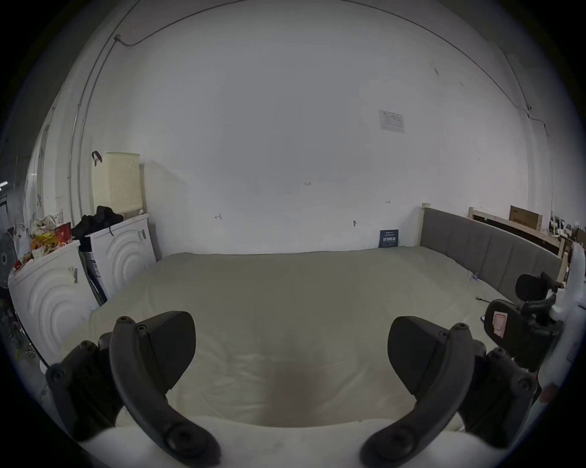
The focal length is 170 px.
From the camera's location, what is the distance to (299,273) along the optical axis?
34.93 inches

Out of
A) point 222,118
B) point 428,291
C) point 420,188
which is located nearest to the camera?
point 428,291

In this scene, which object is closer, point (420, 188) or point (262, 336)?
point (262, 336)

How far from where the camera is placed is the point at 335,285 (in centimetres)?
75.8

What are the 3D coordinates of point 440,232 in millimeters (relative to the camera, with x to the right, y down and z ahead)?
(1019, -15, 922)

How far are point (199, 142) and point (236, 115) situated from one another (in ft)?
1.090

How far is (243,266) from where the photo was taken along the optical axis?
38.59 inches

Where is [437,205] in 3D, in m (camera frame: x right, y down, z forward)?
(1.266, -0.256, 1.170)

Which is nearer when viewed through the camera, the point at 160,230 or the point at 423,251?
the point at 423,251

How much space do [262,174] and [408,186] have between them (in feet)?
3.656

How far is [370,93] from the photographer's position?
0.931 metres

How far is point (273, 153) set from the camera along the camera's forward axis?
1.065m

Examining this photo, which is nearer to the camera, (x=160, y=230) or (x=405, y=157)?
(x=405, y=157)

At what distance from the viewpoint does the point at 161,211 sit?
114.1cm

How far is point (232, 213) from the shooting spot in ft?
3.821

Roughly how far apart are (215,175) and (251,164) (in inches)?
10.75

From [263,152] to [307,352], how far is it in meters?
1.117

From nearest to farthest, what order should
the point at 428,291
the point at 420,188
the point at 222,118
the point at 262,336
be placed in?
the point at 262,336 → the point at 428,291 → the point at 222,118 → the point at 420,188

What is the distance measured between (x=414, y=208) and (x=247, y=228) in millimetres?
1324

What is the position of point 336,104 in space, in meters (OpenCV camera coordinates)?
(0.299, -0.913, 0.969)

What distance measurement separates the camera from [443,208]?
1179 mm

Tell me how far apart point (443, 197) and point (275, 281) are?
1574 mm

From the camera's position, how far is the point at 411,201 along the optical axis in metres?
1.163
